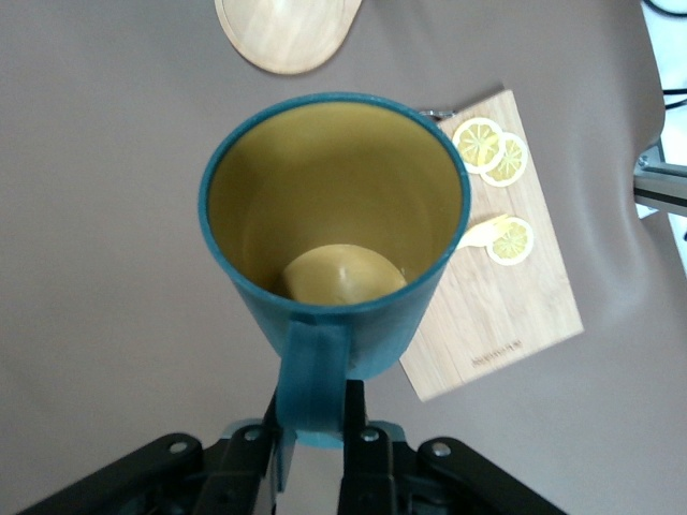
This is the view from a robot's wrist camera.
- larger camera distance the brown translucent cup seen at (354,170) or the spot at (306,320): not in view
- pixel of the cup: (335,230)
